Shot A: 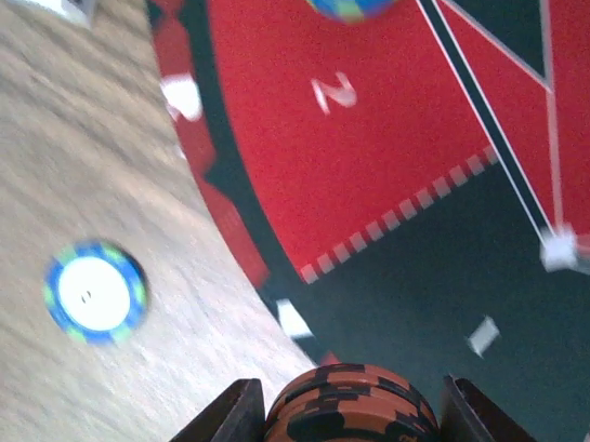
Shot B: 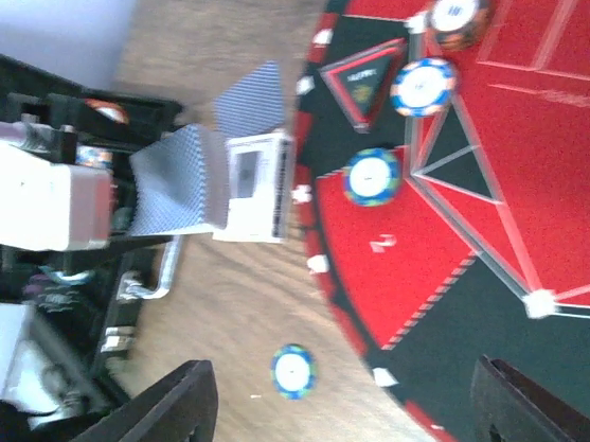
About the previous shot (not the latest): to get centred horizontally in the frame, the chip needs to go right.
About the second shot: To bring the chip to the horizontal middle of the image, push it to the left.
